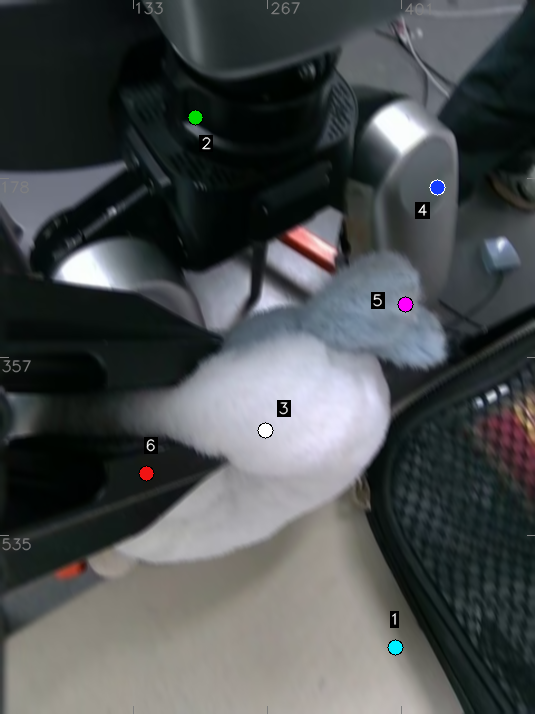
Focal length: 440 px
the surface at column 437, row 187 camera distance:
0.281m.
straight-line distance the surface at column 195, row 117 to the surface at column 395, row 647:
0.260m.
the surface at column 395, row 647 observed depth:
0.211m.
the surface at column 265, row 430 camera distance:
0.067m.
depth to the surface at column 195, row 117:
0.183m.
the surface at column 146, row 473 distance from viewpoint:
0.063m.
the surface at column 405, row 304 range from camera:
0.071m.
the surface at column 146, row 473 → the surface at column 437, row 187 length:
0.280m.
